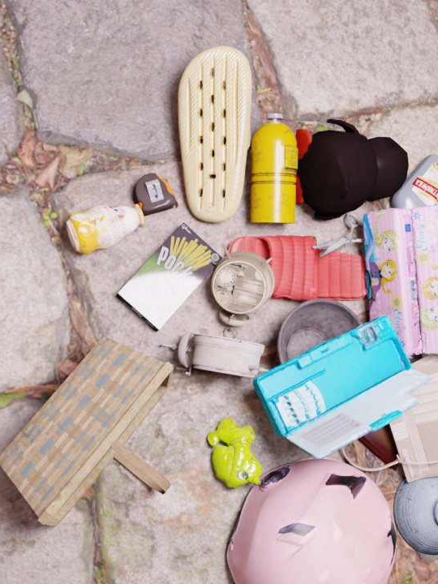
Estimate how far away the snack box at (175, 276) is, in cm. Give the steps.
Endpoints: (202, 240), (135, 312)
Real size ≈ 14.7 cm
Apparent size = √((202 - 135)² + (312 - 240)²) = 98 px
Focal length ≈ 740 px
Depth = focal length · real size / apparent size = 740 · 14.7 / 98 = 111.0 cm
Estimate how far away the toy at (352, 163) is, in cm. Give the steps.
Endpoints: (297, 170), (407, 169)
Real size ≈ 17.3 cm
Apparent size = √((407 - 297)² + (170 - 169)²) = 110 px
Depth = focal length · real size / apparent size = 740 · 17.3 / 110 = 116.4 cm
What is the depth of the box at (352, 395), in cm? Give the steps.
Endpoints: (272, 426), (407, 356)
Real size ≈ 21.4 cm
Apparent size = √((407 - 272)² + (426 - 356)²) = 152 px
Depth = focal length · real size / apparent size = 740 · 21.4 / 152 = 104.2 cm
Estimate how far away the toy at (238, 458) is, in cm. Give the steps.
Endpoints: (227, 418), (240, 486)
Real size ≈ 10.1 cm
Apparent size = √((240 - 227)² + (486 - 418)²) = 69 px
Depth = focal length · real size / apparent size = 740 · 10.1 / 69 = 108.3 cm
